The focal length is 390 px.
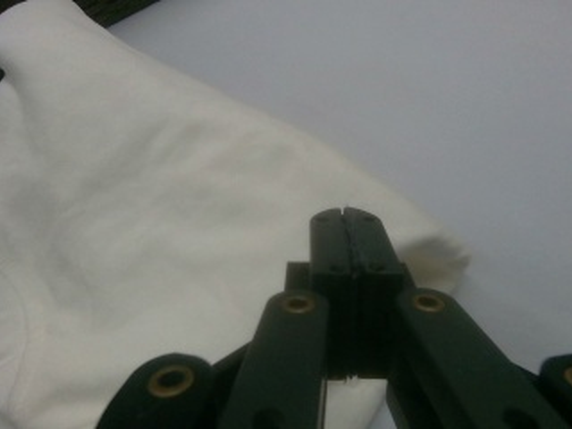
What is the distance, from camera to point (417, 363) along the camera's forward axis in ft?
0.203

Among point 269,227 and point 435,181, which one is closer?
point 269,227

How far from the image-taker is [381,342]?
79mm

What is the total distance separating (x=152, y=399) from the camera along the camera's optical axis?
0.055 m

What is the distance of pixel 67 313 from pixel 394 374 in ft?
0.482

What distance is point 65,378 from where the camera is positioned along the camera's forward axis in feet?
0.465

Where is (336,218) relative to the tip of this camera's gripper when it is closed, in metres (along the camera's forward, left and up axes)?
(0.003, 0.000, 0.005)

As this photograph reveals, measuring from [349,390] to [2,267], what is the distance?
159 mm

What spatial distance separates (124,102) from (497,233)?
0.187 metres

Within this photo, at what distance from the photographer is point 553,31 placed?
0.280 metres

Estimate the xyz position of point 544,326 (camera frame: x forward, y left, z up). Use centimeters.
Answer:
(15.1, -10.5, -4.5)

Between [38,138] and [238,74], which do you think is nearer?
[38,138]

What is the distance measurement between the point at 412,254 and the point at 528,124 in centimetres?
14.3

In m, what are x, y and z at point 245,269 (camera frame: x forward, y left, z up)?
(0.154, 0.015, -0.021)

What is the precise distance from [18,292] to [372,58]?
264 mm

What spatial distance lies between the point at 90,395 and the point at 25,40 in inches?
6.81

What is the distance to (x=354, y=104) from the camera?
0.258 meters

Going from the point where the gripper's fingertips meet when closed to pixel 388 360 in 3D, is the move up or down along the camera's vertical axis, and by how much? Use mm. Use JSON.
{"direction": "down", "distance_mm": 23}

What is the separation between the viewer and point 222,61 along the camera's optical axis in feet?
1.040

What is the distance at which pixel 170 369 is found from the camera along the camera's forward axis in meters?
0.060

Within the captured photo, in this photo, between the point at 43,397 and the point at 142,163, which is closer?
the point at 43,397

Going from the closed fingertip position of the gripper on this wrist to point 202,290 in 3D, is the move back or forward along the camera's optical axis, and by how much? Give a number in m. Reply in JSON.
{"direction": "forward", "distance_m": 0.043}

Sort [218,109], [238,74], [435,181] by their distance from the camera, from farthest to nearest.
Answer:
[238,74] > [435,181] > [218,109]

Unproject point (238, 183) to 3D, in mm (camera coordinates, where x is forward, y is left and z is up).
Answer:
(169, 20, 13)

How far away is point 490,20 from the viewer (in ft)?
0.986

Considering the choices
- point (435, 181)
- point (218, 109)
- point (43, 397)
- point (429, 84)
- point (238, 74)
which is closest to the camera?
point (43, 397)

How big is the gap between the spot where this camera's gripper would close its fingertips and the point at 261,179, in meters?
0.065
